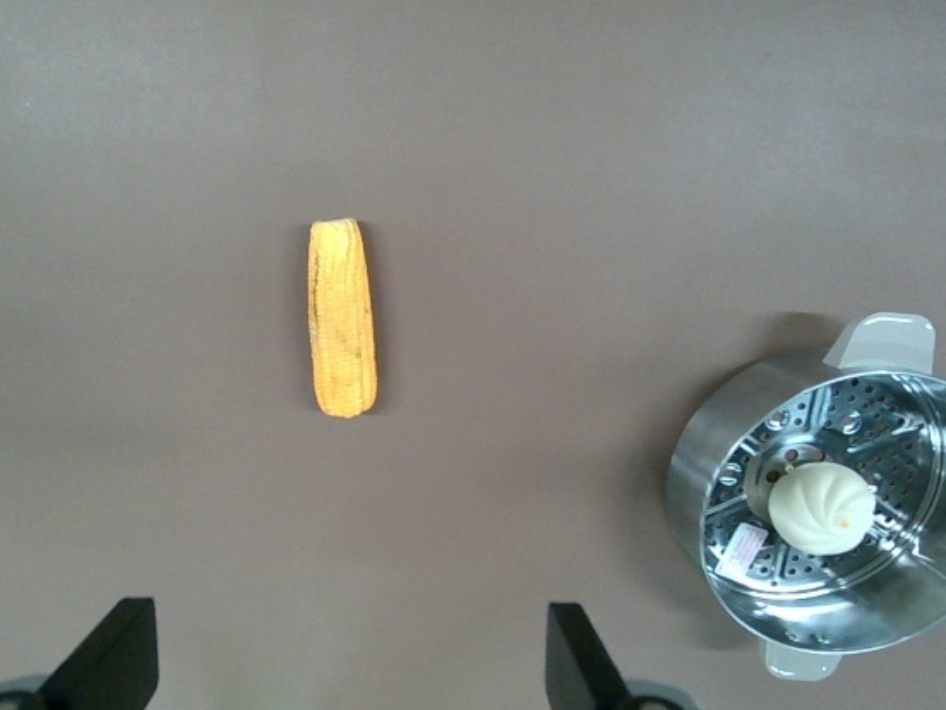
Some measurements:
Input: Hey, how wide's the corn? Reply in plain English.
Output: I'd say 48 millimetres.
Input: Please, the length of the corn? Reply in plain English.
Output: It comes to about 148 millimetres.
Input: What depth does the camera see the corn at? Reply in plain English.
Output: The depth is 496 millimetres.
